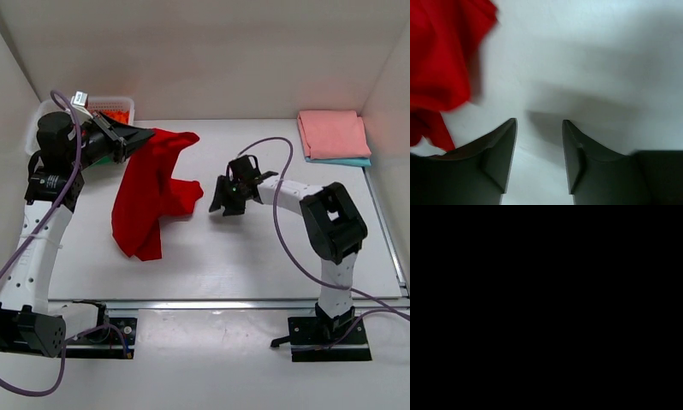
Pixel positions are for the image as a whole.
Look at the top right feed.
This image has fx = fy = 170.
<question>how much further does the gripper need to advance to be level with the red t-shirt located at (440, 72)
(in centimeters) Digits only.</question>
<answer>5.9</answer>
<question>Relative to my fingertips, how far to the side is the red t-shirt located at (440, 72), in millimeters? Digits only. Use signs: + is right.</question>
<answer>-111</answer>
